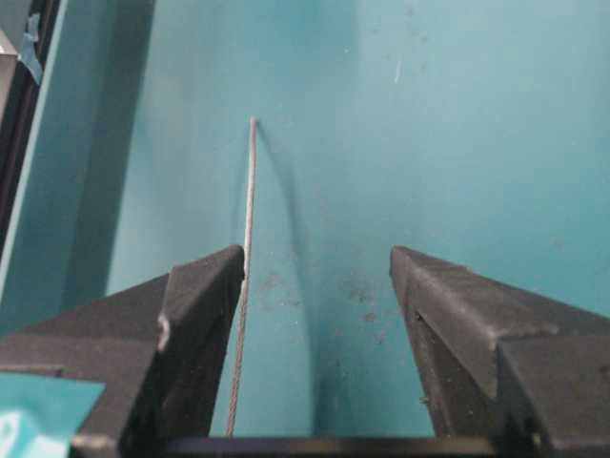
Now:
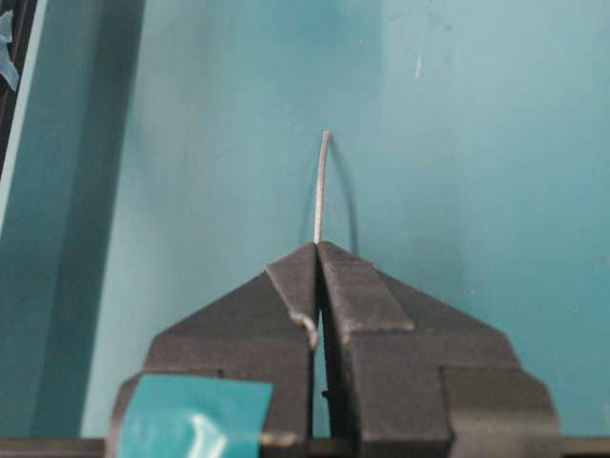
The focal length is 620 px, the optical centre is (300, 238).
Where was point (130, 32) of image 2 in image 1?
[140, 35]
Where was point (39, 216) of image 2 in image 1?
[56, 195]
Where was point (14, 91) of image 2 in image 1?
[38, 85]
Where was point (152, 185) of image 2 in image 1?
[158, 171]
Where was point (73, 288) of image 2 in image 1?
[86, 259]
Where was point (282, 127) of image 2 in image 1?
[274, 122]
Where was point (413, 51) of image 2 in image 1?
[392, 58]
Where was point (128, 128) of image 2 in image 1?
[137, 120]
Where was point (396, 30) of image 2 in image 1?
[378, 39]
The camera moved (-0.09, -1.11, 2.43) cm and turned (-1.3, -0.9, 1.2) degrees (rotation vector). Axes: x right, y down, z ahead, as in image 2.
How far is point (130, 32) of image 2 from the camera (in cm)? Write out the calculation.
Same point in image 1: (140, 35)
Lens distortion: small
With the camera's turn undone = (140, 35) rotated by (1.3, 0.9, -1.2) degrees = (145, 23)
Shift in x = 145 - 130 = 15 px
Pixels from centre = 145 - 300 = -155 px
Depth = (focal length * move right - pixels from centre * move ahead) / shift = (620 * (-0.09) - (-155) * 2.43) / 15 = (-55.8 - (-376.65)) / 15 = 320.85 / 15 = 21.4 cm
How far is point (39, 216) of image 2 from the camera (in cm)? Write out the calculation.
Same point in image 1: (56, 195)
Lens distortion: small
With the camera's turn undone = (56, 195) rotated by (1.3, 0.9, -1.2) degrees = (66, 186)
Shift in y = 186 - 216 = -30 px
Pixels from centre = 186 - 238 = -52 px
Depth = (focal length * move down - pixels from centre * move ahead) / shift = (620 * (-1.11) - (-52) * 2.43) / (-30) = (-688.2 - (-126.36)) / (-30) = -561.84 / (-30) = 18.7 cm
